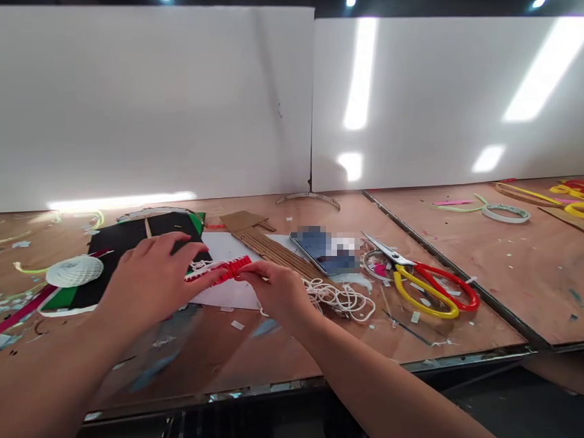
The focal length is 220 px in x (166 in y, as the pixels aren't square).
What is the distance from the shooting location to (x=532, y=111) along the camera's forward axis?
25.02 inches

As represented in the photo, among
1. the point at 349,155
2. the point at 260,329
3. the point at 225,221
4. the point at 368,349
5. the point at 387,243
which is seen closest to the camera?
the point at 368,349

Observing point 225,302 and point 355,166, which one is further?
point 355,166

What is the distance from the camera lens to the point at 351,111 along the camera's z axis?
55.1 centimetres

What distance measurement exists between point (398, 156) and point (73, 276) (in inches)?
32.95

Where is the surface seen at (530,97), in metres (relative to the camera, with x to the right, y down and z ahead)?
(0.651, -0.437, 0.601)

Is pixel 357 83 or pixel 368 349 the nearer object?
pixel 368 349

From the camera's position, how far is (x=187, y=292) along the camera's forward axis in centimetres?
23.5

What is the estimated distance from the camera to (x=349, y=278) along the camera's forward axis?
0.38m

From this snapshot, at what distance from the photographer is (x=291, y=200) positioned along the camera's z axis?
0.67m

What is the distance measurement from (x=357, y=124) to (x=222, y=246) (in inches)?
20.82

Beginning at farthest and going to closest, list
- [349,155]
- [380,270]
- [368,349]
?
[349,155] → [380,270] → [368,349]

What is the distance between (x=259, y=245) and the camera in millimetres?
470

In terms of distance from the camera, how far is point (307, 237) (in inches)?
19.87

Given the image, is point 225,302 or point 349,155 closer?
point 225,302

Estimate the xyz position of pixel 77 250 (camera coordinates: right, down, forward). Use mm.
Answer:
(-487, 95, 498)

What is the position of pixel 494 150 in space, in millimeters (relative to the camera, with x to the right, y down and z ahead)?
(635, -285, 696)

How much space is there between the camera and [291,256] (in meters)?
0.43

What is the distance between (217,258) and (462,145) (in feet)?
2.63

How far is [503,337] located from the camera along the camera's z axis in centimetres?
28.8

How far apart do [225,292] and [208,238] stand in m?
0.20

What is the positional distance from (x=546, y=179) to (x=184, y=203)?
127.6 centimetres

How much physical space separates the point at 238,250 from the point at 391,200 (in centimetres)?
47.9
